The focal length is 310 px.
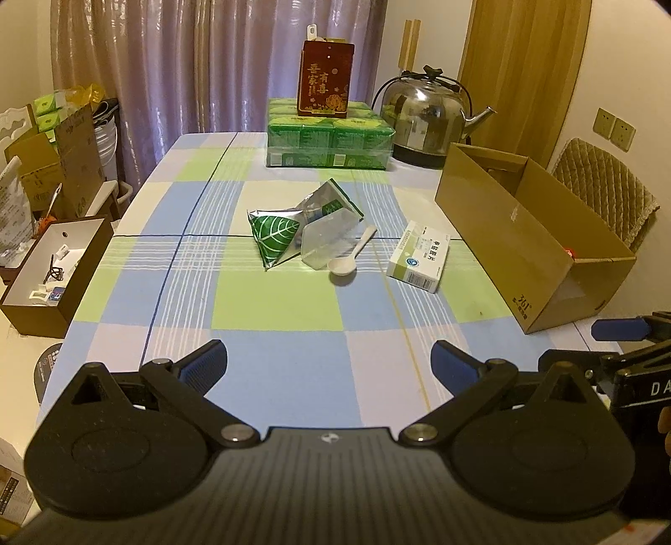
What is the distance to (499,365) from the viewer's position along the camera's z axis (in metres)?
0.086

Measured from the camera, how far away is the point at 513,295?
38.1 centimetres

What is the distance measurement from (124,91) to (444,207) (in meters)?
1.584

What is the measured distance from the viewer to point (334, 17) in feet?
3.806

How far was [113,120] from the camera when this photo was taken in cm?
111.7

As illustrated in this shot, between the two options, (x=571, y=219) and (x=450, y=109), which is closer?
(x=571, y=219)

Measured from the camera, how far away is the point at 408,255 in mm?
414

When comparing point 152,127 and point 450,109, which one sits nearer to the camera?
point 450,109

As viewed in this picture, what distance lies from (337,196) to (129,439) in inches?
18.47

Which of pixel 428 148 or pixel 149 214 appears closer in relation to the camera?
pixel 149 214

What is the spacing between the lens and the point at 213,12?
3.310 feet

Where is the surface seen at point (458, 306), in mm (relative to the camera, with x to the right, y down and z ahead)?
(167, 51, 384)

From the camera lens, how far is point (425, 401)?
0.921ft

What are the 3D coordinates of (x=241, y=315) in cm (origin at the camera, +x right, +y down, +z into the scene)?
(-10.0, 5.4, 34.0)

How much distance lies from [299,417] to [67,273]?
32.58 inches

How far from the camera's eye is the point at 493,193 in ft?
1.335

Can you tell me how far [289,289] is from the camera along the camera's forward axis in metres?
0.378

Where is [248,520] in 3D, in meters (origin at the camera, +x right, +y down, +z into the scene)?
(-0.013, 0.041, 0.037)

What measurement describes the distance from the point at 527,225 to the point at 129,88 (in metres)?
1.726

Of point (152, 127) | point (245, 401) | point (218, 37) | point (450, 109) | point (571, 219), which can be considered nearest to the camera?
point (245, 401)

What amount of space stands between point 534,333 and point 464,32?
80.4 centimetres

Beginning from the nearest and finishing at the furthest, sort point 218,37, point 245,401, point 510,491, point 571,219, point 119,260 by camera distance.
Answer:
point 510,491 < point 245,401 < point 119,260 < point 571,219 < point 218,37

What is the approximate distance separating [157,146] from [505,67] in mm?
1609
